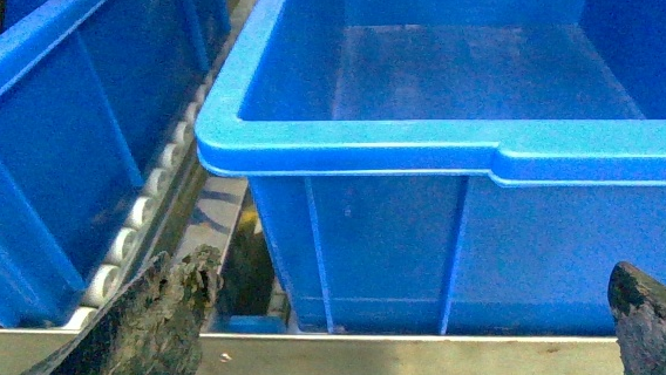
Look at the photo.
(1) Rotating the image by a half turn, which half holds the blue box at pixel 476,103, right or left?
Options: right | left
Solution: left
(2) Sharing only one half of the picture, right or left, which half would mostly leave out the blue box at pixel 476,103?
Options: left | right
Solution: left
